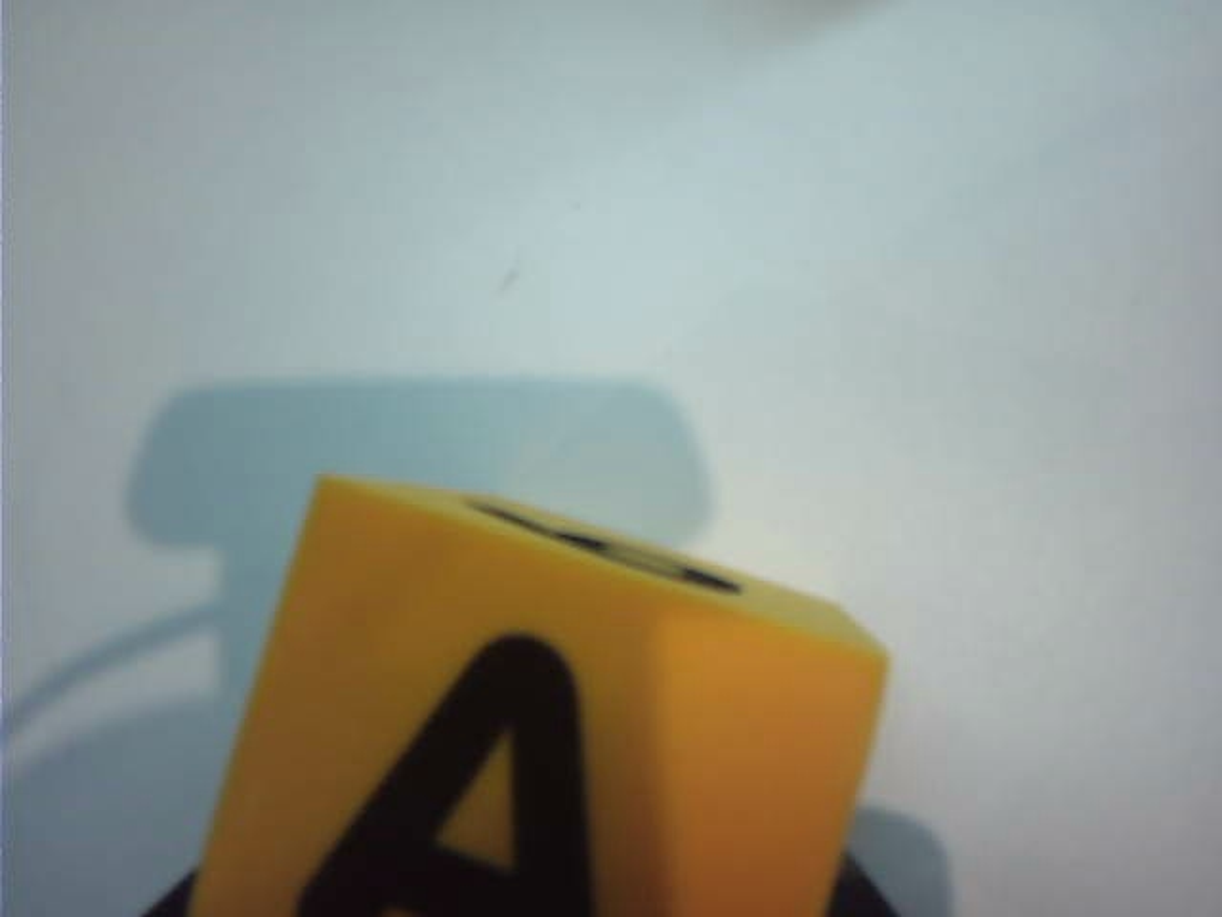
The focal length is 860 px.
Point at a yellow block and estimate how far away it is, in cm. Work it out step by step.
Position in the image: (520, 711)
Endpoints: (256, 683), (843, 839)
Apparent size = √((843 − 256)² + (839 − 683)²) = 607 px
True size ≈ 4.9 cm
Depth = focal length × true size / apparent size = 860 × 4.9 / 607 = 6.9 cm
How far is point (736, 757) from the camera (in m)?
0.070
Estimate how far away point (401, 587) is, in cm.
6.9
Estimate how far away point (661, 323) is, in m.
0.124
